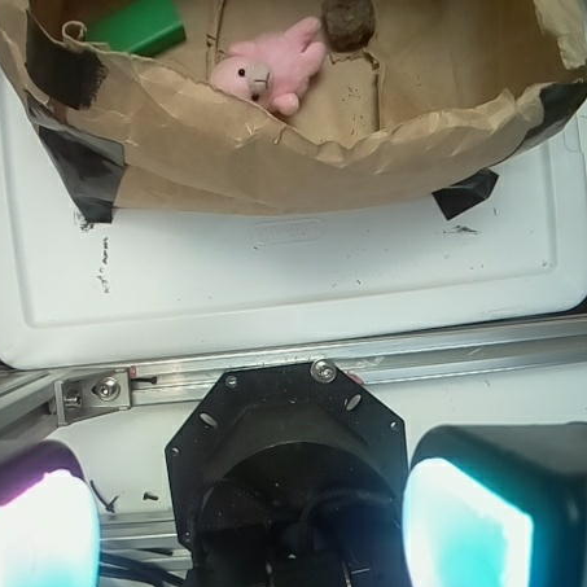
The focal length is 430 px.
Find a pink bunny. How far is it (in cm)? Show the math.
Location: (268, 70)
Edges: (245, 41), (310, 76)
Size in pixels = √((310 − 245)² + (76 − 41)²) = 74 px
Physical size ≈ 4.5 cm
Distance = focal length × physical size ÷ size in pixels = 430 × 4.5 ÷ 74 = 26.1 cm
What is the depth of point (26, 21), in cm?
14.7
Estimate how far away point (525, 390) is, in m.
0.277
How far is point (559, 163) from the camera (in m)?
0.273
